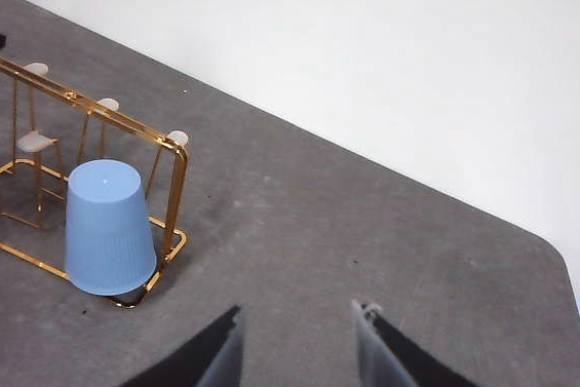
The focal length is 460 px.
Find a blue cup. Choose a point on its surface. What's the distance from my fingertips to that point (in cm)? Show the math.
Where the fingertips would meet: at (307, 316), depth ~ 13.4 cm
Blue cup: at (109, 243), depth ~ 39.5 cm
Forward = object depth - fingertip depth = 39.5 - 13.4 = 26.1 cm
Right of the fingertips ~ -16.9 cm
Down from the fingertips ~ -1.2 cm
Straight-line distance = sqrt(forward**2 + right**2 + down**2) = sqrt(26.1**2 + (-16.9)**2 + (-1.2)**2) = 31.1 cm
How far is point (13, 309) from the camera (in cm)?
43.4
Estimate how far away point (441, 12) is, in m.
0.687
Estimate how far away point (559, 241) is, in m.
0.883
